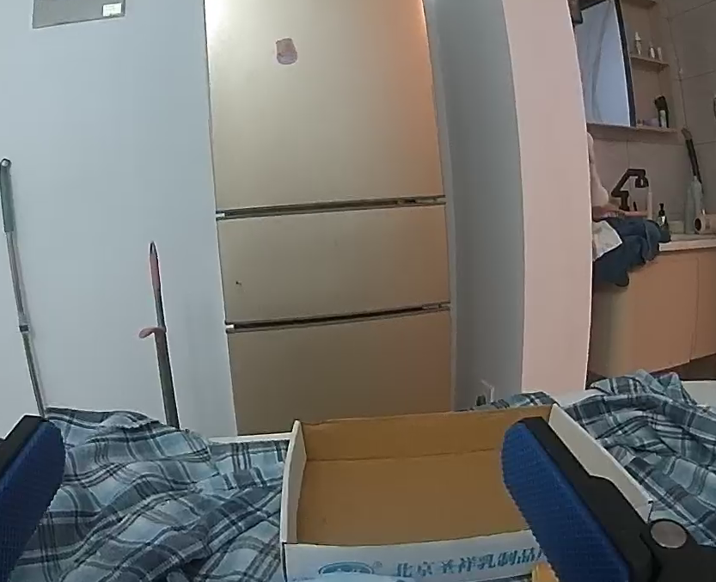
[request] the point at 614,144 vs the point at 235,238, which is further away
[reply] point at 614,144
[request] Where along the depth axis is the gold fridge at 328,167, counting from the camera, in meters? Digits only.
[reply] 1.13
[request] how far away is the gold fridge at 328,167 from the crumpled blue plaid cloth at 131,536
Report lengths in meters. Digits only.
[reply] 0.94
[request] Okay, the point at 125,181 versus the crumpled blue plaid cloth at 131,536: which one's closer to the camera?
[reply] crumpled blue plaid cloth at 131,536
